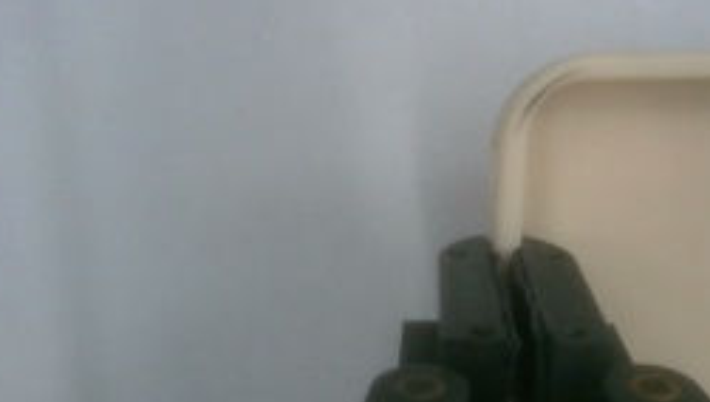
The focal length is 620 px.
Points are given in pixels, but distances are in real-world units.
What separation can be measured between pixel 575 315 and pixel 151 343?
0.104 metres

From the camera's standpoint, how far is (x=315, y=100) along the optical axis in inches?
5.78

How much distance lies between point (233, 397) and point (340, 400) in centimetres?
2.5

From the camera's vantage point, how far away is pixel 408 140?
142 mm

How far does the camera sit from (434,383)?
7.0 centimetres

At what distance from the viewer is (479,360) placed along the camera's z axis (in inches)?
2.90

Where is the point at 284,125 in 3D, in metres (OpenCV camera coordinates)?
(-0.016, -0.017, 0.147)

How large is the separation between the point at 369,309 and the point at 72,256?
7.0cm

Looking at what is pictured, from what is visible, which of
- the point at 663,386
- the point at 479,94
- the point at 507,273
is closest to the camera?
the point at 663,386

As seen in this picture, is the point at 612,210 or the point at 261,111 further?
the point at 261,111

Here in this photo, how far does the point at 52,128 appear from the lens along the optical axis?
156 mm

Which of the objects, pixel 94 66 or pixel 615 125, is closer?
pixel 615 125

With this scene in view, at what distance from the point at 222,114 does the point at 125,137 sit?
0.076 ft

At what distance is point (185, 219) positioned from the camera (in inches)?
5.85

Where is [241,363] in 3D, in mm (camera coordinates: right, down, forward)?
(-25, 37, 143)

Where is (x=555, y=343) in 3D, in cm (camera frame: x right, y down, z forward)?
(2.4, 1.7, 7.1)

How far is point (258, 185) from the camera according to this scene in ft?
0.481

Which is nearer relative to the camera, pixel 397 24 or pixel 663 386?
pixel 663 386

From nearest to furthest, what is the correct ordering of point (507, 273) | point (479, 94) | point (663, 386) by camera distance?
1. point (663, 386)
2. point (507, 273)
3. point (479, 94)

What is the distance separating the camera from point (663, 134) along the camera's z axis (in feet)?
0.361

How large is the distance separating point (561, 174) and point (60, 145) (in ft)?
0.378

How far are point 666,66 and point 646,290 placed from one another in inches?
1.85

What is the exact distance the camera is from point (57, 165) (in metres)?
0.155
